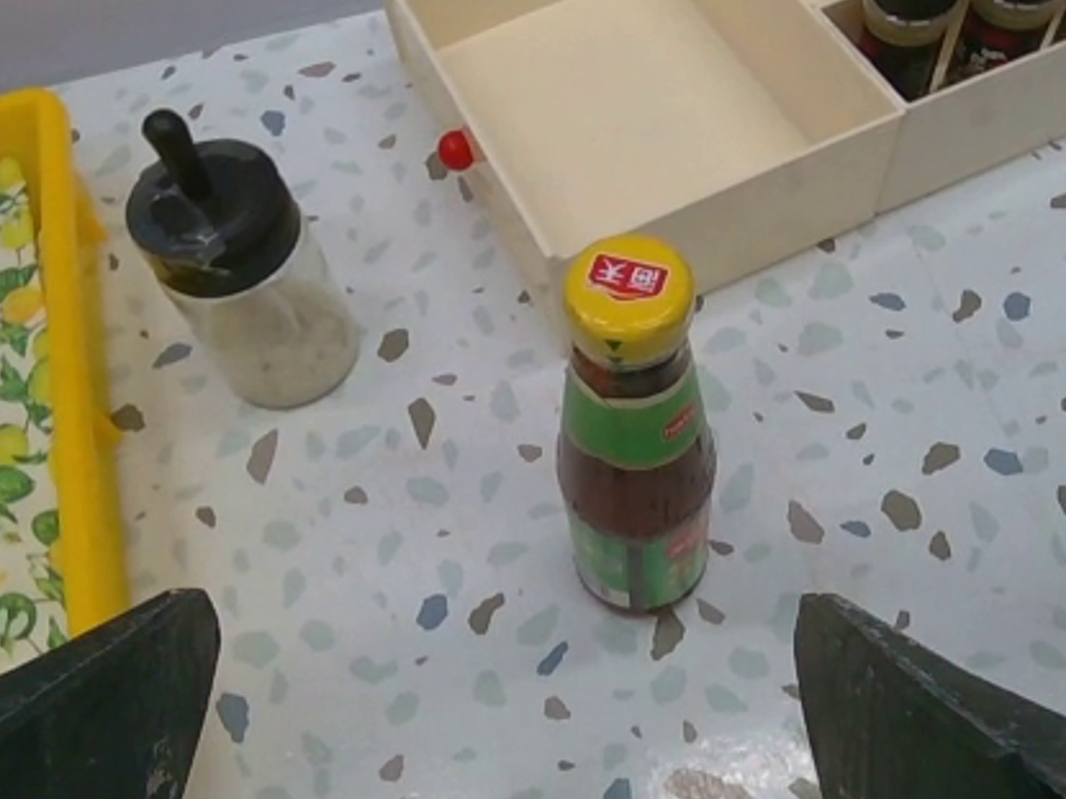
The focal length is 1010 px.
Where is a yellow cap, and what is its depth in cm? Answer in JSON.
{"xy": [630, 289], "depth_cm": 24.6}
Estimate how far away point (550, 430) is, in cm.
44.8
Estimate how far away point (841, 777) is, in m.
0.126
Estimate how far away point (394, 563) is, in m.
0.425
